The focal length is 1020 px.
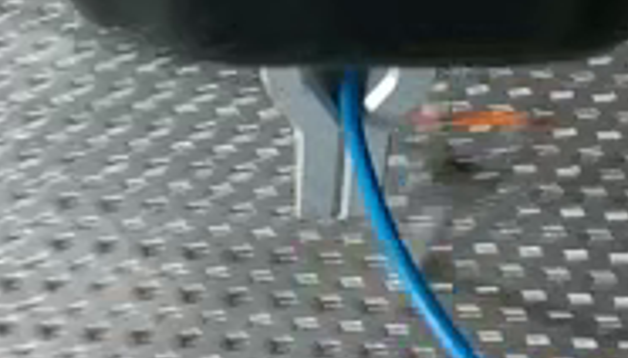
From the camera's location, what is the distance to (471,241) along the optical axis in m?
0.466

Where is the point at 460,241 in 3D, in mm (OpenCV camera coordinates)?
(66, 28, 466)

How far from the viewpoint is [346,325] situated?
45.0 centimetres

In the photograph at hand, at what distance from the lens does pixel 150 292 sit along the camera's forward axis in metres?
0.450

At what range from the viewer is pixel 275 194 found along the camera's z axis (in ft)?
1.540

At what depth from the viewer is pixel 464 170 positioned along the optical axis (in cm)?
47.9

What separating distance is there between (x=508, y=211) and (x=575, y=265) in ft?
0.123

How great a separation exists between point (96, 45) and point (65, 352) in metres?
0.151

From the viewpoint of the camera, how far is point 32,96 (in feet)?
1.583

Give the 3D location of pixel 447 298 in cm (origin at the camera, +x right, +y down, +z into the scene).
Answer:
(5.8, 5.2, 45.5)

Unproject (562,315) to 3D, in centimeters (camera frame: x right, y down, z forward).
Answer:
(10.7, 5.9, 45.4)

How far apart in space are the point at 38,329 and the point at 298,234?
121 millimetres

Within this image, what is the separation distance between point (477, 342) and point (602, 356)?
2.07 inches

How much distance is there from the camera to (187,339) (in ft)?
1.460

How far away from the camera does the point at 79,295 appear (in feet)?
1.469

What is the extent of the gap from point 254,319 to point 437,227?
9.2cm

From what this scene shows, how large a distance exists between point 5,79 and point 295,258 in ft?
0.544

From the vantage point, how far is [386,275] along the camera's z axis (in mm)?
458
